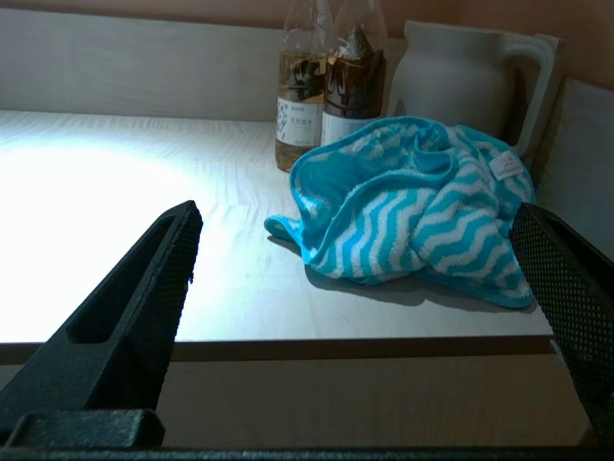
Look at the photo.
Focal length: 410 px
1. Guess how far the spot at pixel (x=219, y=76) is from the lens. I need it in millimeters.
698 mm, roughly.
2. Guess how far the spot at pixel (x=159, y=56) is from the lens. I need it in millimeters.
679 mm, roughly.
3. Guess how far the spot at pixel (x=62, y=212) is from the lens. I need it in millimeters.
416 mm, roughly.
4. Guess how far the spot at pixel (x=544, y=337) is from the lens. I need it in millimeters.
298 mm, roughly.
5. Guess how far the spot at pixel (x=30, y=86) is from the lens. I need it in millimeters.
693 mm, roughly.
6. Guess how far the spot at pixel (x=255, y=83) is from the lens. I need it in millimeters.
706 mm, roughly.
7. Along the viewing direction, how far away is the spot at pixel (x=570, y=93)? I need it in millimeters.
About 385 mm.
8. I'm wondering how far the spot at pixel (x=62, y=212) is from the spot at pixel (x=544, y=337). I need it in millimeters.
Just about 448 mm.
